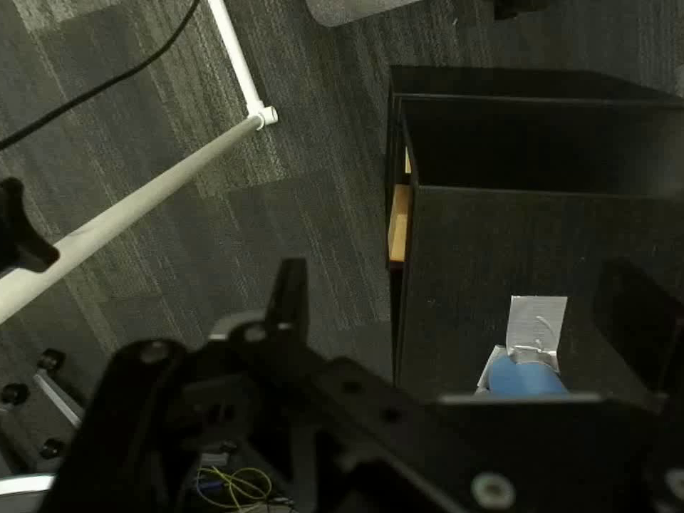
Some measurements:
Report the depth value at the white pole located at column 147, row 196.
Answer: It's 762 mm away.
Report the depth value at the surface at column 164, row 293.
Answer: It's 1571 mm away.
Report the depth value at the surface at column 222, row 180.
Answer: It's 1416 mm away.
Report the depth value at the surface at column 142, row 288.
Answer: It's 1571 mm away.
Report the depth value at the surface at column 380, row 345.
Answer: It's 1552 mm away.
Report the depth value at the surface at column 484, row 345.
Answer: It's 456 mm away.
